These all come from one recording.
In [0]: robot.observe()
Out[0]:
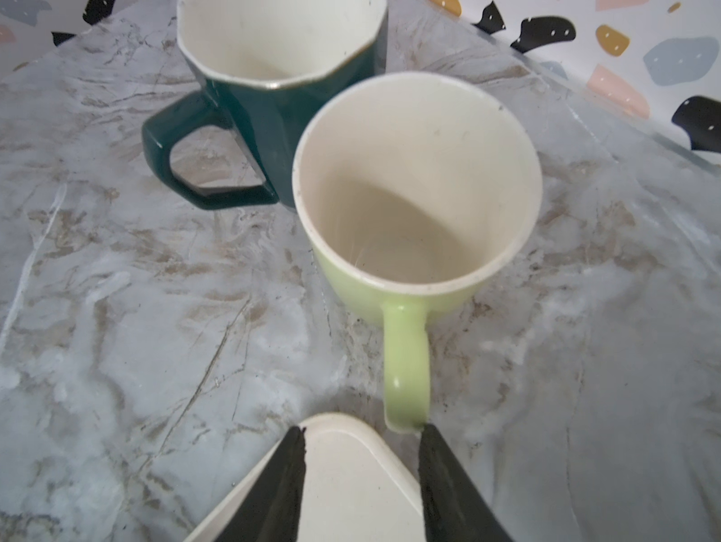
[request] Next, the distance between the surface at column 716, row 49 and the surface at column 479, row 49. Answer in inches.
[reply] 6.2
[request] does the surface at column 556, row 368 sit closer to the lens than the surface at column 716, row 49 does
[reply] yes
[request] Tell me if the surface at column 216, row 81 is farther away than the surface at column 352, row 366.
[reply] no
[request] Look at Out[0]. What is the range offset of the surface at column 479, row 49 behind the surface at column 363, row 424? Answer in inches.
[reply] 4.3
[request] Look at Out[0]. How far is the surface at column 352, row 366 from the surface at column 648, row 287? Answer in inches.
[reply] 7.5
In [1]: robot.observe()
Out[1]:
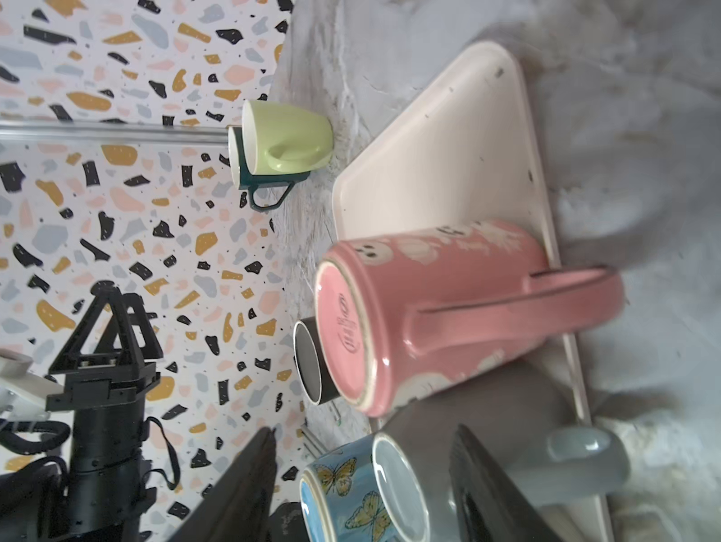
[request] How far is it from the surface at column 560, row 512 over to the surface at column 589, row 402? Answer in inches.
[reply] 3.0
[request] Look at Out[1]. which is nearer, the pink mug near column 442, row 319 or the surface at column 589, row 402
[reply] pink mug near column 442, row 319
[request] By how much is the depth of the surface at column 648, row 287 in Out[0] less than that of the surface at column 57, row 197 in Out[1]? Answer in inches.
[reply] 17.9
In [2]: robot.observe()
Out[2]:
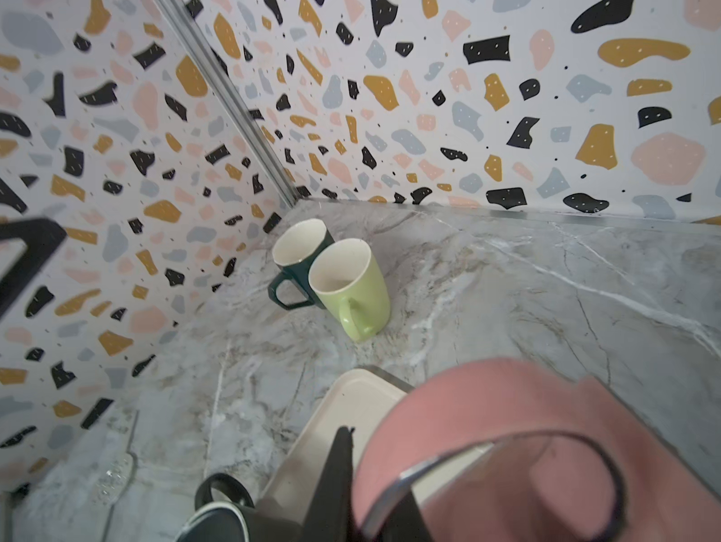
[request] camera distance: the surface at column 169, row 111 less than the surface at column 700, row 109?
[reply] no
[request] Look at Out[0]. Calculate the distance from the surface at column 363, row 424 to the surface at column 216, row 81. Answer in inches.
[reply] 6.1
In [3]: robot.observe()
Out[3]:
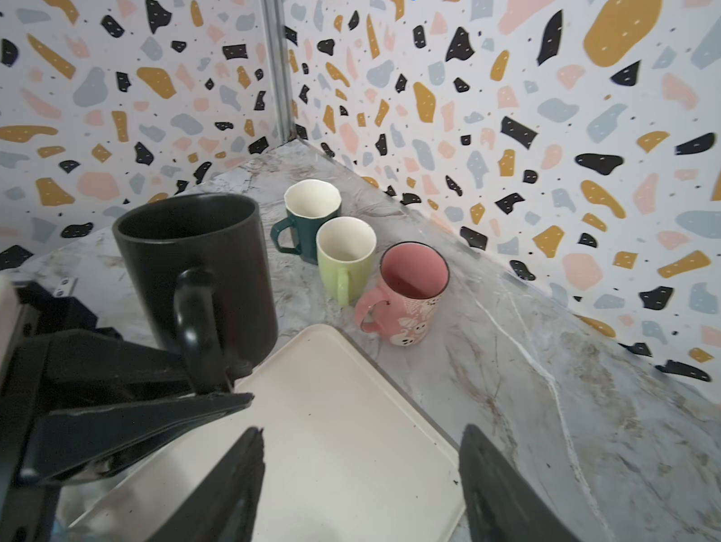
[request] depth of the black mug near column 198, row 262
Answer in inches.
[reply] 6.4
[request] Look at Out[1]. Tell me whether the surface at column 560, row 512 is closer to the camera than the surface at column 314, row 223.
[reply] yes
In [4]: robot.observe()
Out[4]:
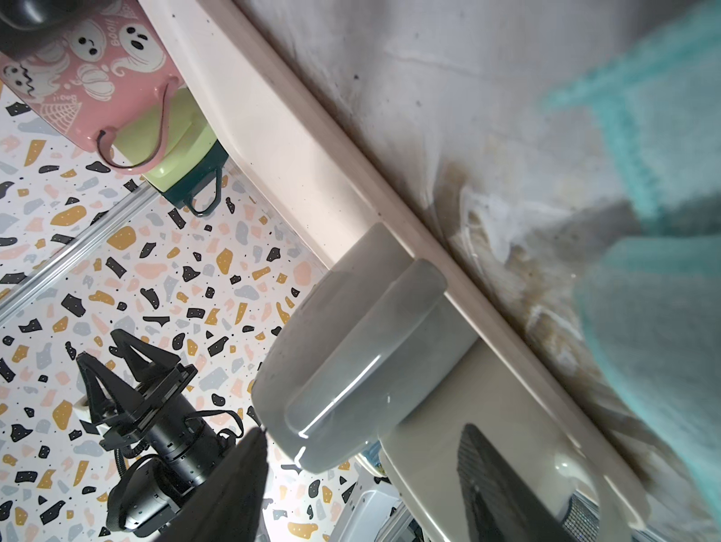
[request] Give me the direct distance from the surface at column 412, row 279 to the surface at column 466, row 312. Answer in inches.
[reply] 1.2
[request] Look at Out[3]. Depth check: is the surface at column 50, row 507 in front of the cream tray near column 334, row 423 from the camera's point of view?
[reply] yes
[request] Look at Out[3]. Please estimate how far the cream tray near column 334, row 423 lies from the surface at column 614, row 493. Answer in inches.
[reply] 13.0
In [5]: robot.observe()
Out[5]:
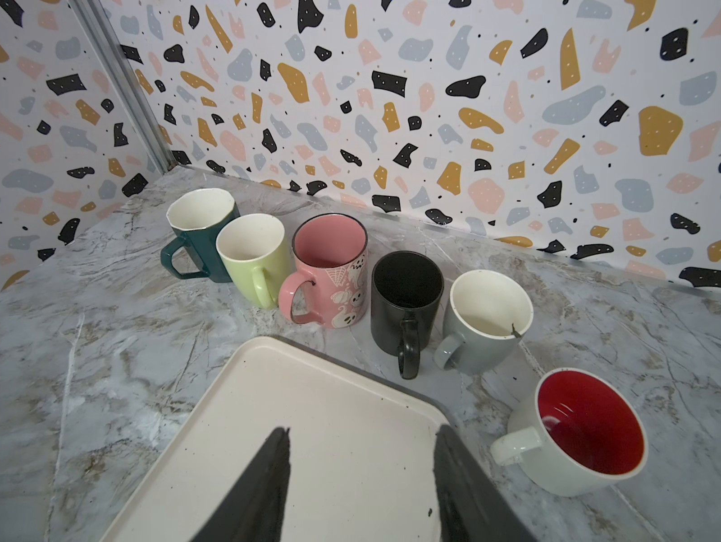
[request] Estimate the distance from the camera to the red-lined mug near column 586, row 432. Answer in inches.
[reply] 11.9
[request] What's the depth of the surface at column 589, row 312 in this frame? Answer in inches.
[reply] 16.5
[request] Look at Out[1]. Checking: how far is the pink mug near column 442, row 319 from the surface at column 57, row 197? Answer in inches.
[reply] 34.2
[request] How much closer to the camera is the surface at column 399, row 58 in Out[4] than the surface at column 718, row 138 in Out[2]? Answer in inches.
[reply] 8.4
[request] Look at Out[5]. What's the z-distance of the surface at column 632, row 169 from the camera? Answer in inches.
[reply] 15.8
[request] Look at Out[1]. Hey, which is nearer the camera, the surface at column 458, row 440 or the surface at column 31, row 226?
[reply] surface at column 458, row 440
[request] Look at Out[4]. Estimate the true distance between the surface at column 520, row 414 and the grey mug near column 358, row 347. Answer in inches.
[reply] 3.4
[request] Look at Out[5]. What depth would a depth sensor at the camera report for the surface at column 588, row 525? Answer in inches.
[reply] 10.8
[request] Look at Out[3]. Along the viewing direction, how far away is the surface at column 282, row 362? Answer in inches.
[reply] 16.2
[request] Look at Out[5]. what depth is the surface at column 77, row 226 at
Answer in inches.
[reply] 23.4
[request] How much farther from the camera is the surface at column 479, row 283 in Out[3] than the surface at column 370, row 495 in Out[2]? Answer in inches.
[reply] 17.8
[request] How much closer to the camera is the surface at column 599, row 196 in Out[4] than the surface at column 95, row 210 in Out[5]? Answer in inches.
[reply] 21.8
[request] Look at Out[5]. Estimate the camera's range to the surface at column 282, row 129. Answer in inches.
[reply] 21.9
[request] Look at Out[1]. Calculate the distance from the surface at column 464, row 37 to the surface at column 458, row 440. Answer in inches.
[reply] 9.2
